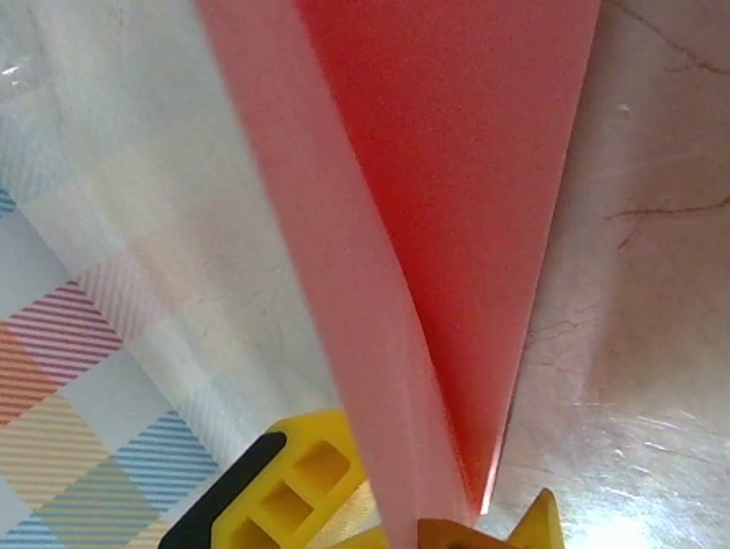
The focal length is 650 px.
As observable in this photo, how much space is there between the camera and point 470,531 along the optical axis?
0.267 feet

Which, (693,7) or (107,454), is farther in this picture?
(107,454)

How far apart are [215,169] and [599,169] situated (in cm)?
14.0

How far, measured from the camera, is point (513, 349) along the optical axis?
0.422 ft

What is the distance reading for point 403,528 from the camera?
3.12 inches

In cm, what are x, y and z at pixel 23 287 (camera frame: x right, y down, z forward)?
(-34.8, 1.4, 67.9)

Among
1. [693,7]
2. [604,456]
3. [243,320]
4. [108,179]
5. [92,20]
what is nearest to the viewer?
[693,7]

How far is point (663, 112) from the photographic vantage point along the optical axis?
0.262 feet

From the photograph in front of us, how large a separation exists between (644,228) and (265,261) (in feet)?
0.479

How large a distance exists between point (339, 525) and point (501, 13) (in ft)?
0.384

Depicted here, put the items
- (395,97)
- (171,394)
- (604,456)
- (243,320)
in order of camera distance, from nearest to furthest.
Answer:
1. (395,97)
2. (604,456)
3. (243,320)
4. (171,394)

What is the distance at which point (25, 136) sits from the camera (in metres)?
0.400

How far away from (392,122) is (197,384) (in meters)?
0.398

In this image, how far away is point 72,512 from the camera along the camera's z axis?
669 millimetres

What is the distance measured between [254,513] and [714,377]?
0.102m

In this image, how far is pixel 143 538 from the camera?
2.273 ft

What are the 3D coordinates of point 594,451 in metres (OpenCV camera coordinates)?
(0.050, 0.038, 0.134)

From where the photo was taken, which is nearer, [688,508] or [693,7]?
[693,7]

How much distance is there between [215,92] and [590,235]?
0.113 m

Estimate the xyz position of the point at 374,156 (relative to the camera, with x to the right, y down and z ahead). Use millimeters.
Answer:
(2, -20, 110)

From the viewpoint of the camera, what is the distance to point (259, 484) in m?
0.149

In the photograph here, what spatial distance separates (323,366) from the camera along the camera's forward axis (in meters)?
0.236

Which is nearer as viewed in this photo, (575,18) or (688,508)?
(575,18)
